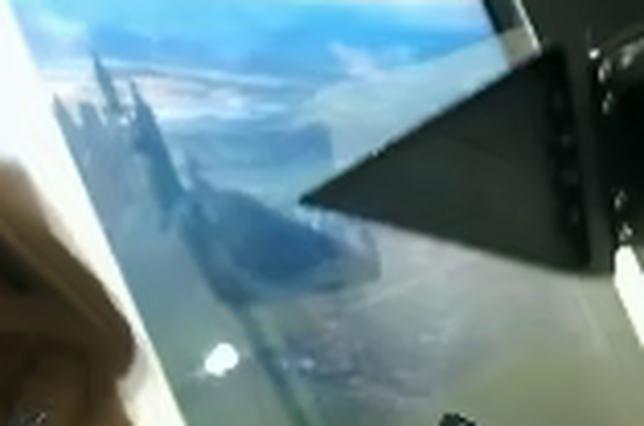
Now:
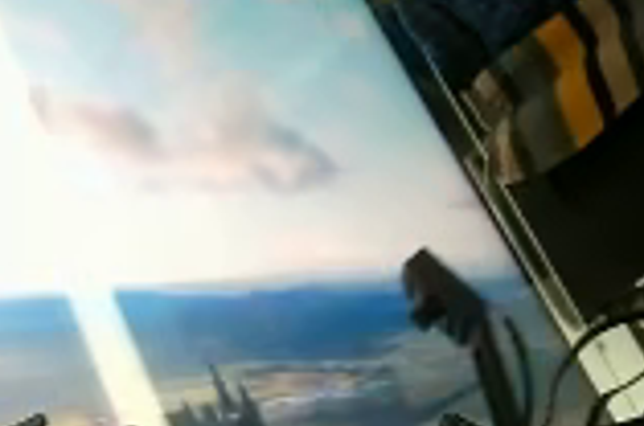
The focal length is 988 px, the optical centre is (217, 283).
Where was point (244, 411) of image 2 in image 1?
[137, 118]
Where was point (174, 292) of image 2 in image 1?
out of view
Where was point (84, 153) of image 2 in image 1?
out of view
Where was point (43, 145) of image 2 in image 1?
out of view
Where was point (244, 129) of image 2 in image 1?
out of view
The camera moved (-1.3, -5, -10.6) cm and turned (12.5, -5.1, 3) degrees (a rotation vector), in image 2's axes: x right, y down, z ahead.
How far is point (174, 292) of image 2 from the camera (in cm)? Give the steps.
Match in image 1: out of view, so can't triangulate
Estimated depth ≈ 59.4 cm
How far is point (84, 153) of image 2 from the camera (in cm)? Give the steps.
Match in image 1: out of view, so can't triangulate
Estimated depth ≈ 61.3 cm
